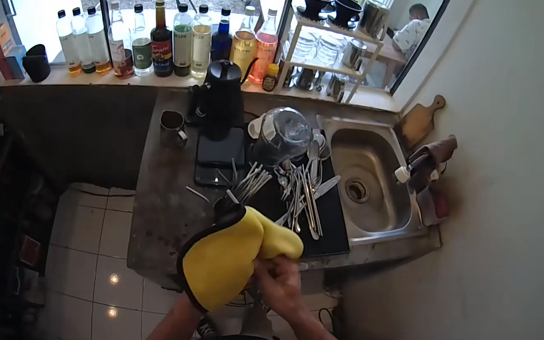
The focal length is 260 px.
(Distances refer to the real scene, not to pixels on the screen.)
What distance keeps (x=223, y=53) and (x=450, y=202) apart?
95.7cm

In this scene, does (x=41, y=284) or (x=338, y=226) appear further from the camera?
(x=41, y=284)

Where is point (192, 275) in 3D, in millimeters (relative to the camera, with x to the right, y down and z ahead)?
(-101, 144, 313)

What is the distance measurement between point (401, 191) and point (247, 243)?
0.84 metres

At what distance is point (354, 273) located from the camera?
1.32 m

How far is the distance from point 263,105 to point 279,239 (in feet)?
2.02

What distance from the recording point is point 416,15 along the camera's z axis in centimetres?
153.6

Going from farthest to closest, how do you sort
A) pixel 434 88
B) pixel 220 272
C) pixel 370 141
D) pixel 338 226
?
pixel 370 141 → pixel 434 88 → pixel 338 226 → pixel 220 272

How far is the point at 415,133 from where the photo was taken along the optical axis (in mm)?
914

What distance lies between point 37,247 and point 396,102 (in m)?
2.01

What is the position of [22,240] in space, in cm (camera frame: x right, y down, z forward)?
(-127.3, 42.9, 84.5)

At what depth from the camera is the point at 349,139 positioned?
3.421 ft

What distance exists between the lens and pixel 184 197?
0.66 metres

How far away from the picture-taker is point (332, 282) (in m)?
1.42

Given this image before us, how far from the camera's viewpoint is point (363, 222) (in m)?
0.91

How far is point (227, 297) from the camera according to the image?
0.34 metres

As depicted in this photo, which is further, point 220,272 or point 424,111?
point 424,111

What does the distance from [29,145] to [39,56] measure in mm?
535

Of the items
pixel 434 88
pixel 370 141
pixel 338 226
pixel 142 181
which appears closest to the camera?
pixel 142 181

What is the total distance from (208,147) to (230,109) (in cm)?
14.1

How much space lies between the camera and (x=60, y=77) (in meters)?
0.69

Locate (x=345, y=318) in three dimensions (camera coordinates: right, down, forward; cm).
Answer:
(46.7, 89.9, 133.6)

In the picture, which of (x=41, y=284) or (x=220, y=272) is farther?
(x=41, y=284)
